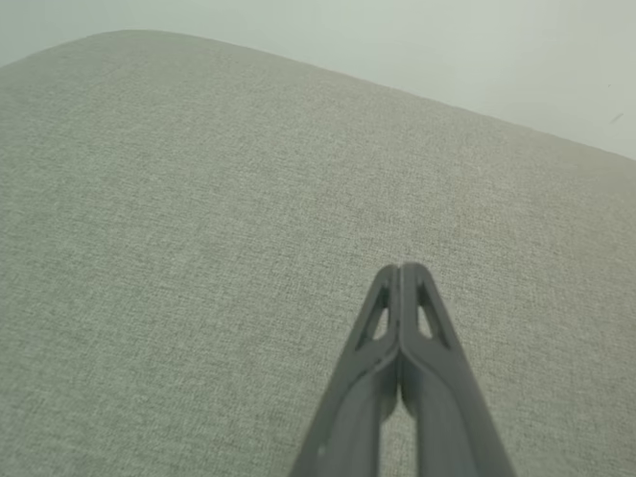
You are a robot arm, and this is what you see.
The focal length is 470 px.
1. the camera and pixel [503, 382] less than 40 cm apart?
yes
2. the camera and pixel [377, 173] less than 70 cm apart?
yes
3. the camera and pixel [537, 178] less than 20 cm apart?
no
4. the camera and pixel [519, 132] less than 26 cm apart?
no
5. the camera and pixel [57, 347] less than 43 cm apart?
yes
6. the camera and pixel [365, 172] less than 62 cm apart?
yes
